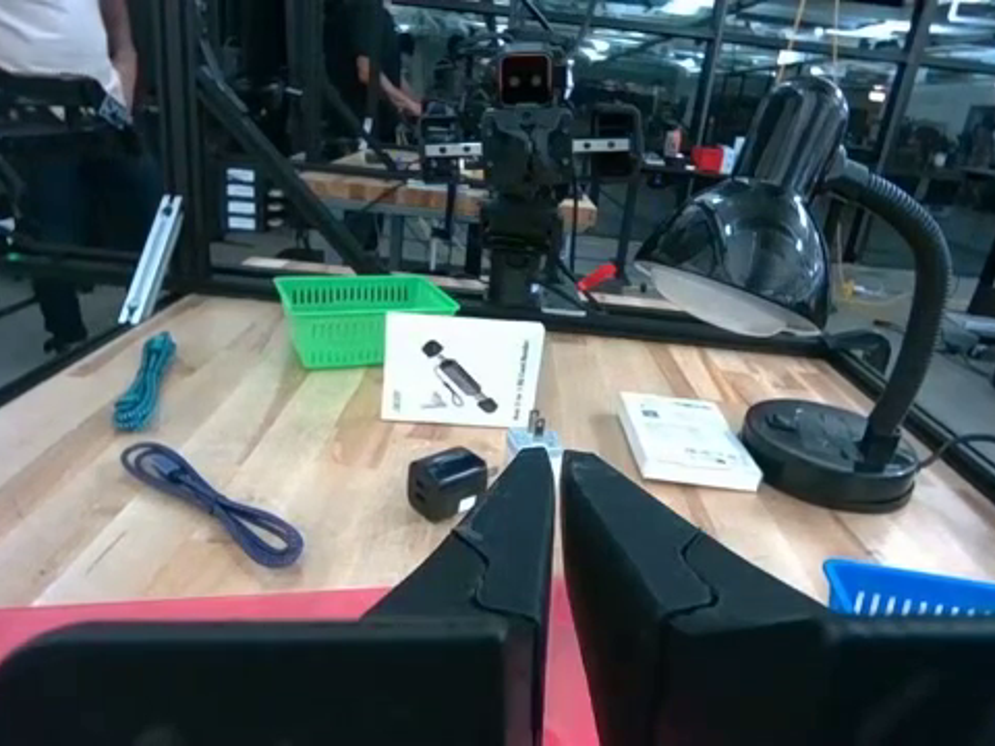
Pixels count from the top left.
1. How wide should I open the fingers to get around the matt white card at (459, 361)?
About 116 mm.
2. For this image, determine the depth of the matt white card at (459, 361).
About 504 mm.
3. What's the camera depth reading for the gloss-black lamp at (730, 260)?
About 412 mm.
